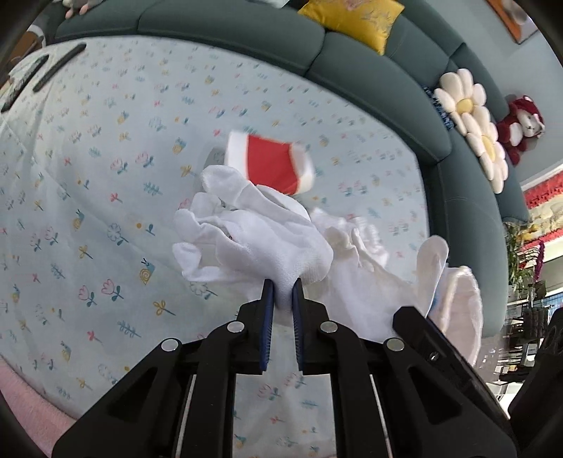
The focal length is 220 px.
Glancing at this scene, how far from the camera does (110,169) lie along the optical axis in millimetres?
169

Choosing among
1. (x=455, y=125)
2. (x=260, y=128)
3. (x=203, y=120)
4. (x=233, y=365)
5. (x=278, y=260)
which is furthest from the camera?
(x=455, y=125)

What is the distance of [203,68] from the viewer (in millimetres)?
254

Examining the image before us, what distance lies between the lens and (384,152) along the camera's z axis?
1.114ft

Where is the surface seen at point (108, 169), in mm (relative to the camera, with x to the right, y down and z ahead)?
(-183, -62, 168)

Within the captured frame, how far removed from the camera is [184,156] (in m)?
0.21

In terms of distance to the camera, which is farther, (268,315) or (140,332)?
(140,332)

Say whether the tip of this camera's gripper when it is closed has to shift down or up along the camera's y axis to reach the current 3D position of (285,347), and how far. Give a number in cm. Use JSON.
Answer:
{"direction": "down", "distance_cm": 7.9}

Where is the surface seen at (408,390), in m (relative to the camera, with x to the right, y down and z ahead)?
(0.037, 0.047, 0.042)

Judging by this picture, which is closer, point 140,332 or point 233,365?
point 233,365

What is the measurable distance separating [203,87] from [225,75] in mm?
48

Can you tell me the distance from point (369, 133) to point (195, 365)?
401mm

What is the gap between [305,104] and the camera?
30.1cm

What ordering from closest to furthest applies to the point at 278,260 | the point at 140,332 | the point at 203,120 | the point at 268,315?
the point at 268,315 → the point at 278,260 → the point at 140,332 → the point at 203,120

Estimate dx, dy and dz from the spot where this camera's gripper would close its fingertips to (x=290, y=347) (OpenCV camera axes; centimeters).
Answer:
(0.8, 8.0, 5.8)

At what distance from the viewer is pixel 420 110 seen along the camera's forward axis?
0.64 meters

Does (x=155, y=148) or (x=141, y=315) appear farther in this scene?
(x=155, y=148)

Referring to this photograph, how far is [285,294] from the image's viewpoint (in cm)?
11.3

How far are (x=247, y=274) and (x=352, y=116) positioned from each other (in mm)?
348

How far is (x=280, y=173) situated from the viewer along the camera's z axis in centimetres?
19.5

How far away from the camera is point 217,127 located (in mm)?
231

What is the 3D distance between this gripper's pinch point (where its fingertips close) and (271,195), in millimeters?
56

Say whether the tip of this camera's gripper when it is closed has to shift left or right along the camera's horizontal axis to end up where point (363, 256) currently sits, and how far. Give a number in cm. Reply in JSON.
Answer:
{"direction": "right", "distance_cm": 5.8}

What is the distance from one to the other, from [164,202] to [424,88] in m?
1.24

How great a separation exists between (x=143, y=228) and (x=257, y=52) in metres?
0.67

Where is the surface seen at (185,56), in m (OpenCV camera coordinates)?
(-0.161, -0.286, 0.249)

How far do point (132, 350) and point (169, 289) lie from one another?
0.231 ft
